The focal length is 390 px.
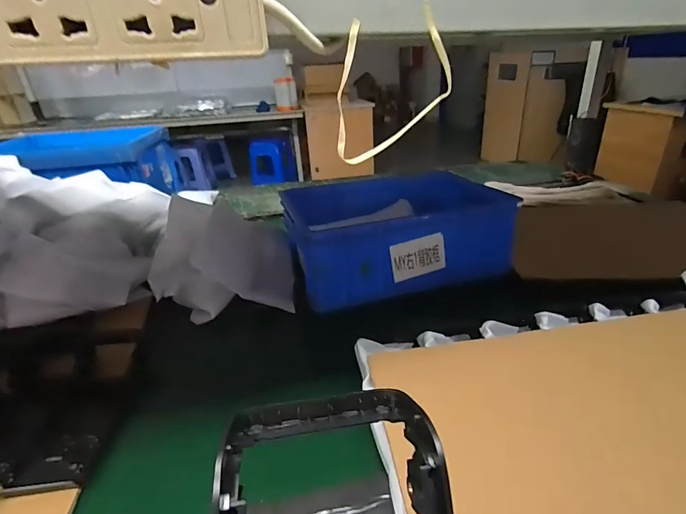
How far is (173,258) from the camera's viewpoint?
695 millimetres

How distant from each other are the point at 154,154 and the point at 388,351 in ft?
6.091

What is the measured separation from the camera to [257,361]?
0.727m

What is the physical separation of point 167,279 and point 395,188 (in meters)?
0.518

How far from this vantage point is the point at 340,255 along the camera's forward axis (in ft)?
2.039

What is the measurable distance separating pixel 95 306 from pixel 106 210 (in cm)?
37.7

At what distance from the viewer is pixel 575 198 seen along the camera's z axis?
119.8 centimetres

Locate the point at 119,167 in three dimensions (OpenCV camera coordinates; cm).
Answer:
(-90.3, -36.2, 165.9)

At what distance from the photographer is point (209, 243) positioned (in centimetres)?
70.9

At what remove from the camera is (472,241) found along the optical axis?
0.698 m

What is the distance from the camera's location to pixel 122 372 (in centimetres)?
58.4

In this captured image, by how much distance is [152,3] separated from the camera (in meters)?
0.180

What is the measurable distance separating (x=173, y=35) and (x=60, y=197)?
0.934 metres

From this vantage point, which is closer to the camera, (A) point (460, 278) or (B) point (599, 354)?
(B) point (599, 354)

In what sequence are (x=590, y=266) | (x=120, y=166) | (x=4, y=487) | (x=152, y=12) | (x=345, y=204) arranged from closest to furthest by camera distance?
(x=152, y=12) < (x=4, y=487) < (x=590, y=266) < (x=345, y=204) < (x=120, y=166)

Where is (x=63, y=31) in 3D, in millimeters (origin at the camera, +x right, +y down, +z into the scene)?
(-122, -98, 180)

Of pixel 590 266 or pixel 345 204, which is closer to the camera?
pixel 590 266

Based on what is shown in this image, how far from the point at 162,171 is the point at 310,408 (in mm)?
2110

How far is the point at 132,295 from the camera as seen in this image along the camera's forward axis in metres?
0.728

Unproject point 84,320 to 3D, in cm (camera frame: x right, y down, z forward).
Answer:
(-43.2, 10.7, 68.8)

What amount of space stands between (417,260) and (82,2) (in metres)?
0.580

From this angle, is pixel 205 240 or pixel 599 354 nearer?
pixel 599 354

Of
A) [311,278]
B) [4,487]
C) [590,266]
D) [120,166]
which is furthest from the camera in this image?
[120,166]
